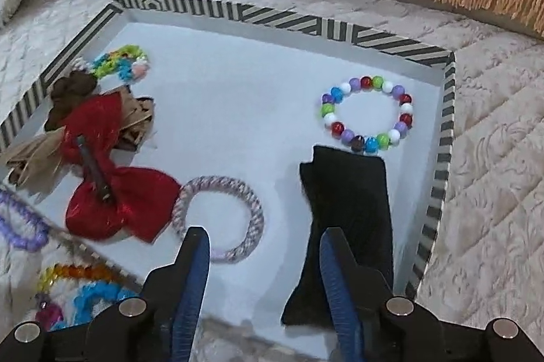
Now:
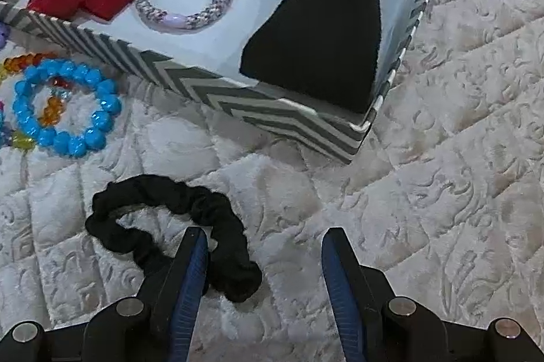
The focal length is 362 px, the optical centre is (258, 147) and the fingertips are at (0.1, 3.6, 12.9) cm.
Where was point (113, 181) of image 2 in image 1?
out of view
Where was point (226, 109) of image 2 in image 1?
[271, 344]
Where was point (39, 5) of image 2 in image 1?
[78, 218]
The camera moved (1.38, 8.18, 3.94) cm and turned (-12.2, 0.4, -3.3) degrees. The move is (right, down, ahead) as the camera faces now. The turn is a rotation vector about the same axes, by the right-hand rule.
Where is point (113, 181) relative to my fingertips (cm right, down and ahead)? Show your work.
Same point in image 1: out of view, so can't triangulate
Depth by eye ≈ 15.1 cm
Right of the camera ≈ -6.4 cm
Down from the camera ≈ 1.5 cm
From the fingertips = (right, down, depth) - fingertips = (-6.4, 1.5, 15.1) - (0.1, 3.6, 12.9) = (-6.5, -2.1, 2.2) cm
Would closing now pinch that exact spot? no
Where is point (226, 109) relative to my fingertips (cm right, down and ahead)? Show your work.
Same point in image 1: (271, 344)
Lens distortion: too large to triangulate
Depth by eye ≈ 15.0 cm
Right of the camera = (x - centre x) · depth / focal length = (226 - 258) · 15.0 / 362 = -1.3 cm
Down from the camera = (y - centre y) · depth / focal length = (109 - 147) · 15.0 / 362 = -1.6 cm
From the fingertips = (right, down, depth) - fingertips = (-1.3, -1.6, 15.0) - (0.1, 3.6, 12.9) = (-1.4, -5.2, 2.1) cm
Would closing now pinch that exact spot? no
